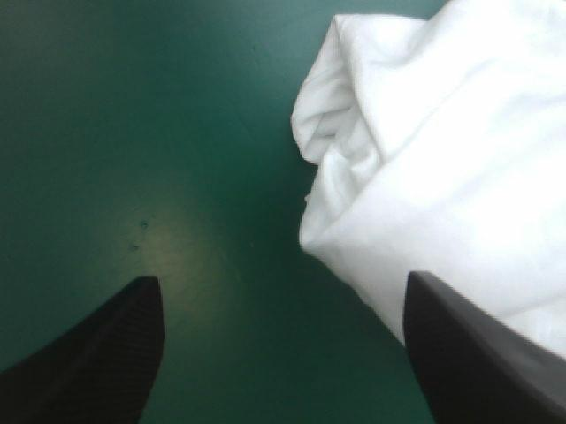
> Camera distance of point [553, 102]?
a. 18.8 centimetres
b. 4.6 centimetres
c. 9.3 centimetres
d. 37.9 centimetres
a
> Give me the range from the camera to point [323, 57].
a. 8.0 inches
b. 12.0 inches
a
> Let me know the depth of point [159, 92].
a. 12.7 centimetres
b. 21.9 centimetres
b
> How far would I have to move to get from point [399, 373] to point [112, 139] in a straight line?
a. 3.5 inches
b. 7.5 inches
b
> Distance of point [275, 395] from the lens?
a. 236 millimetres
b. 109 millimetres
a
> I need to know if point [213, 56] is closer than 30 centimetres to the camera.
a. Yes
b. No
a
